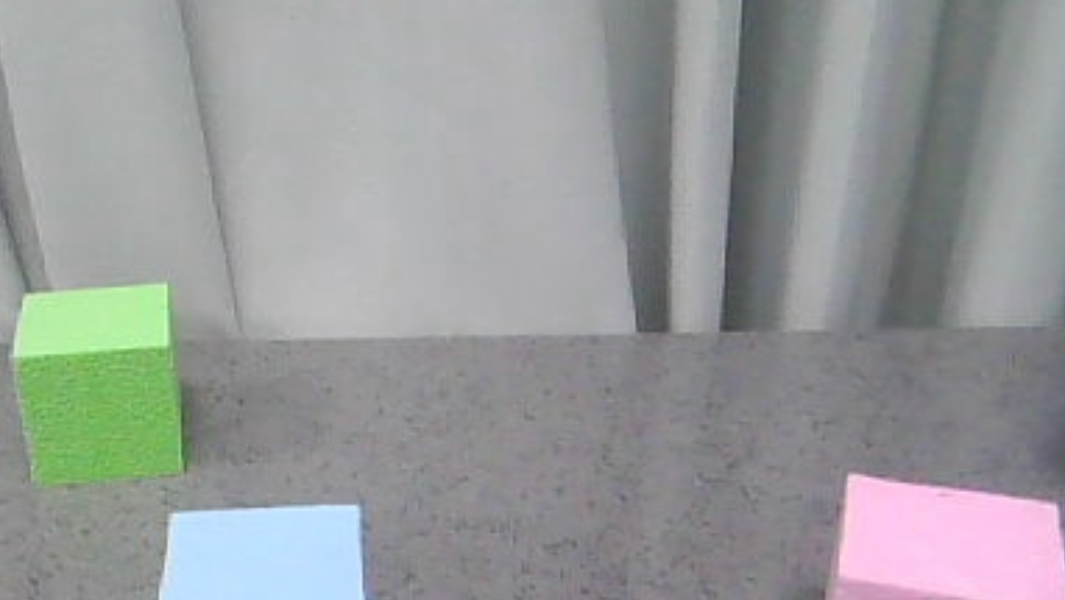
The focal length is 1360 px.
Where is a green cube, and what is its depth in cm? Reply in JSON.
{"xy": [96, 361], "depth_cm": 53.2}
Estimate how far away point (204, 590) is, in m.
0.394
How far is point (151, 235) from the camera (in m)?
0.643
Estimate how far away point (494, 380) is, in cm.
63.2
